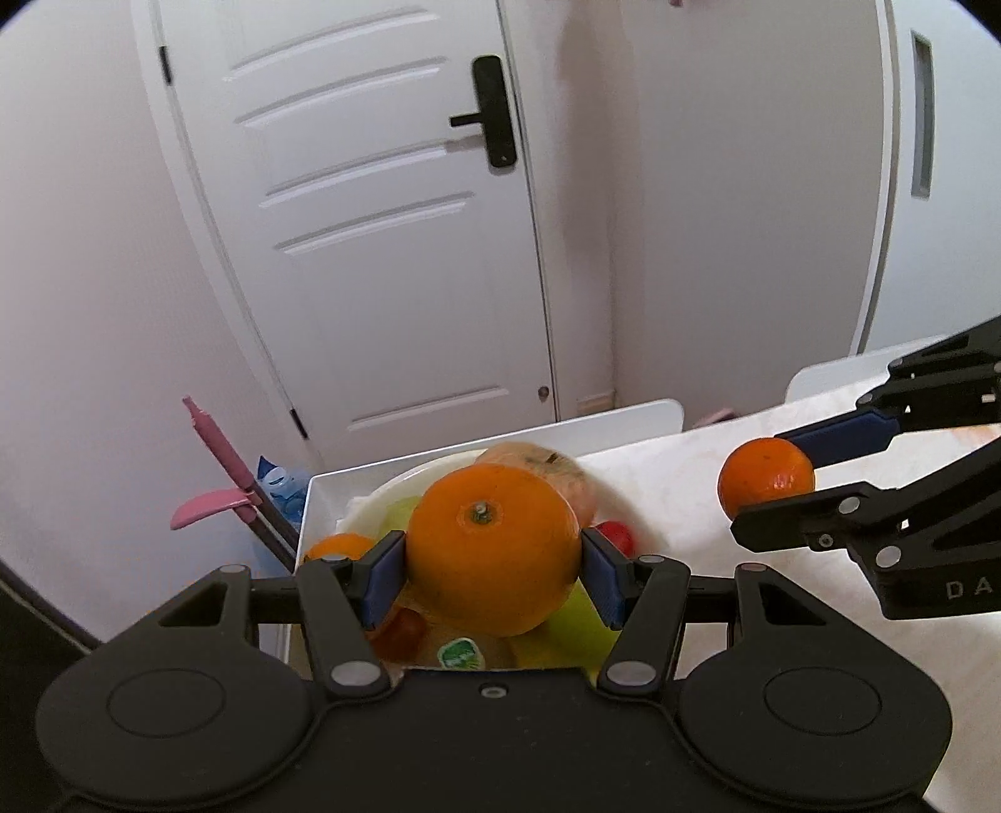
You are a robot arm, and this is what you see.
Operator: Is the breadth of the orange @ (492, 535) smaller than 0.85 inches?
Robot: no
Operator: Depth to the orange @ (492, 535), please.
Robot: approximately 12.5 centimeters
